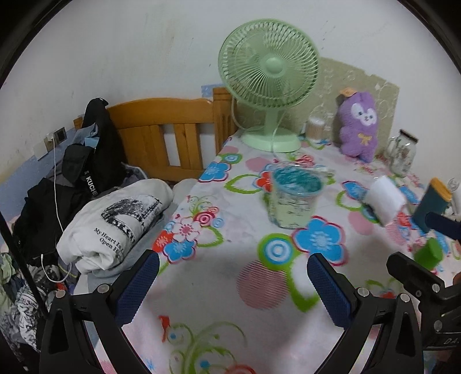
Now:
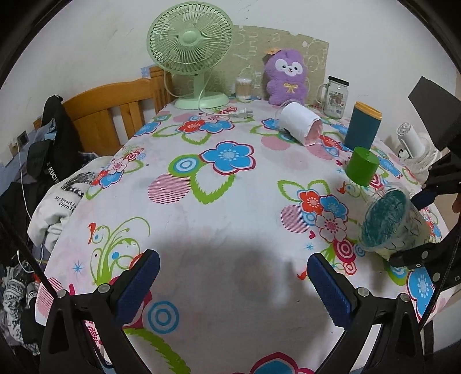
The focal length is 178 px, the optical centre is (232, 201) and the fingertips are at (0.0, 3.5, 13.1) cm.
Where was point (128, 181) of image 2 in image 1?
[206, 262]
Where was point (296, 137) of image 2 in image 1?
[379, 217]
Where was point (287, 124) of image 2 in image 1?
[376, 204]
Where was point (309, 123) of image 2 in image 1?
[396, 207]
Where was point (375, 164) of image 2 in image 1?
[439, 260]
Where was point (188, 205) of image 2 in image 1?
[288, 315]
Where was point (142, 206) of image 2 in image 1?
[232, 307]
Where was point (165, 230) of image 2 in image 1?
[266, 345]
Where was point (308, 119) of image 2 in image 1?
[396, 201]
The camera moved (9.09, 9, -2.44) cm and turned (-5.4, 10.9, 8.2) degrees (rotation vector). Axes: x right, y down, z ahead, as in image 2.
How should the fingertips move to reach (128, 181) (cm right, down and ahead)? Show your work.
Same point in image 1: (206, 262)
Lens distortion: too large to triangulate
Depth by eye ≈ 22.4 cm
Right of the camera ≈ -15.0 cm
Down from the camera ≈ -2.8 cm
Offset = (right, down, depth) - fingertips = (-15.0, -2.8, 22.4) - (0.0, 3.5, 13.1) = (-15.0, -6.3, 9.3) cm
If I closed now, would that point be between the fingertips? no
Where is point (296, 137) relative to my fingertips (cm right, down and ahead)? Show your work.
Same point in image 1: (379, 217)
Lens distortion: too large to triangulate
Depth by eye ≈ 30.0 cm
Right of the camera ≈ 11.9 cm
Down from the camera ≈ -11.9 cm
Offset = (right, down, depth) - fingertips = (11.9, -11.9, 30.0) - (0.0, 3.5, 13.1) = (11.9, -15.4, 16.9) cm
If I closed now, would that point be between the fingertips? no
